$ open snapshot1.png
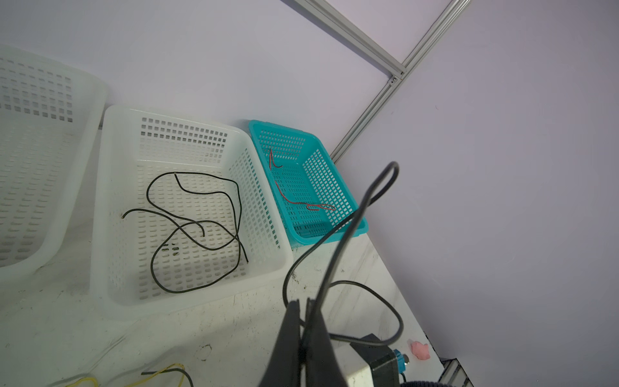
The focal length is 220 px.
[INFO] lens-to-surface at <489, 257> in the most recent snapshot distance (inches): 22.0
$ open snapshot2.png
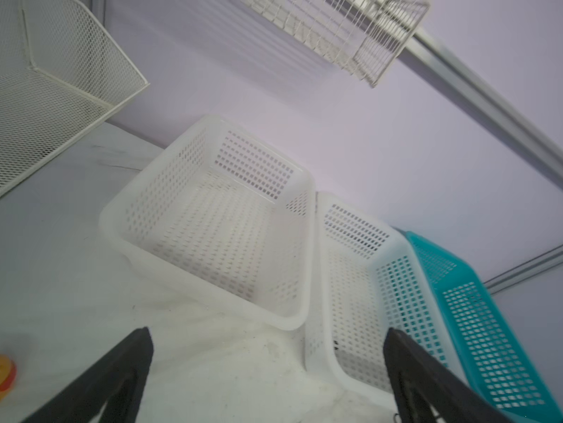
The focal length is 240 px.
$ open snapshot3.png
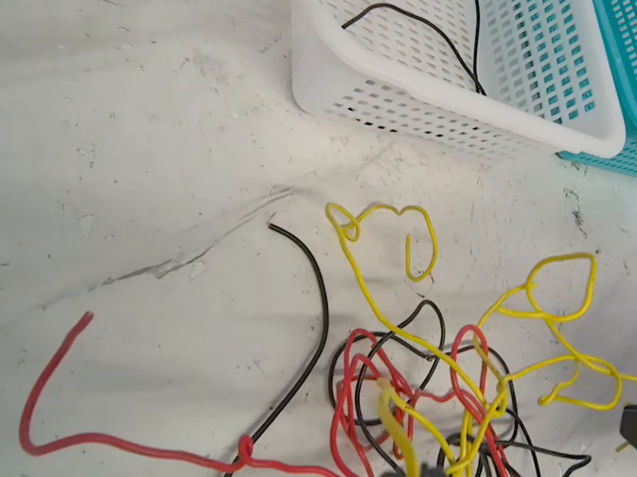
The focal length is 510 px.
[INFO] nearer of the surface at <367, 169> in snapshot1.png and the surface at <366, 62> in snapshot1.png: surface at <366, 62> in snapshot1.png
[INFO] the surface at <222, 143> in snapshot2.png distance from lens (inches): 19.9
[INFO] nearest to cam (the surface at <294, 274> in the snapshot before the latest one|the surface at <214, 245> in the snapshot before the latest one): surface at <294, 274> in the snapshot before the latest one
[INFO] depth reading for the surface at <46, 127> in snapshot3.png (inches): 11.3
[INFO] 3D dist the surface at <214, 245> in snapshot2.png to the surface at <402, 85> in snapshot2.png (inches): 17.0
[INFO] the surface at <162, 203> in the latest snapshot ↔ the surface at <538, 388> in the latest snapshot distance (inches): 11.3
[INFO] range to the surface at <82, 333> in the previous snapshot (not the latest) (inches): 10.1
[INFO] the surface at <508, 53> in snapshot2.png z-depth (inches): 16.0
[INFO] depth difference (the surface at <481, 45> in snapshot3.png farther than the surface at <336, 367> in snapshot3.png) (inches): 6.2
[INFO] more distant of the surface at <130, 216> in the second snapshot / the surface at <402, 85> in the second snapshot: surface at <402, 85> in the second snapshot
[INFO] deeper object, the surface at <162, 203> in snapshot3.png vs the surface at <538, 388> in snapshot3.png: surface at <538, 388> in snapshot3.png
